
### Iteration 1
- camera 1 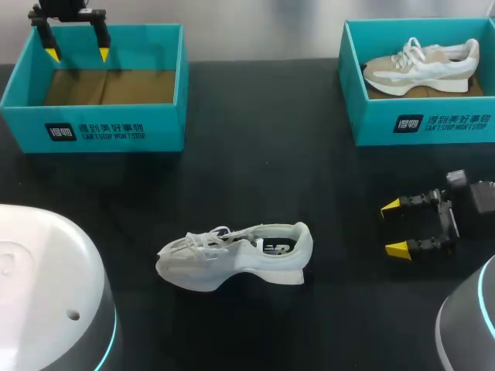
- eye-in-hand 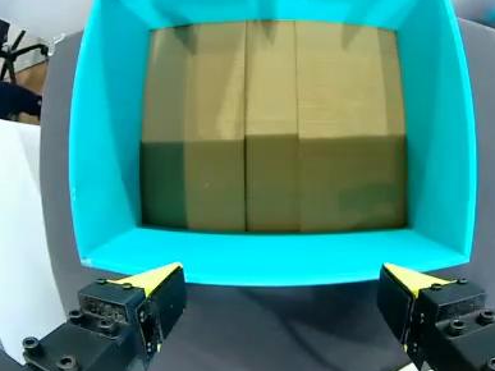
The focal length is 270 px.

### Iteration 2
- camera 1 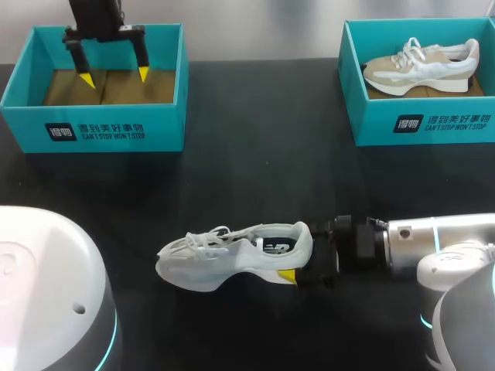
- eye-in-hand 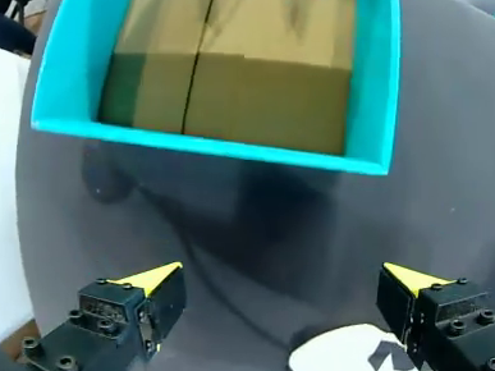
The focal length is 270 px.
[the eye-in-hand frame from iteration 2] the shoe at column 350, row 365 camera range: 310mm
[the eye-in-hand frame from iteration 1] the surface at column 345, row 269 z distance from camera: 208mm
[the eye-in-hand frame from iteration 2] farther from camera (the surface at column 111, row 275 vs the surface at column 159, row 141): The surface at column 111, row 275
